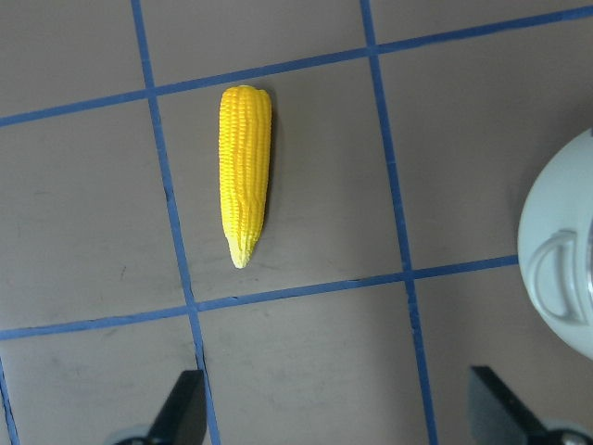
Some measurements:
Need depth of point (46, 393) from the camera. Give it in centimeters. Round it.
Approx. 50cm.
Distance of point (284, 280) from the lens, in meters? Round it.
Approx. 0.47m.
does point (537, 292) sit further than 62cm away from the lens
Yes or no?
No.
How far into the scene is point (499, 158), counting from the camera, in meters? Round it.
Approx. 0.45m.
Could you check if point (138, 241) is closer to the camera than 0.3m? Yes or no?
No.
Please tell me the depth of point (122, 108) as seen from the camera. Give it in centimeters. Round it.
Approx. 47cm.
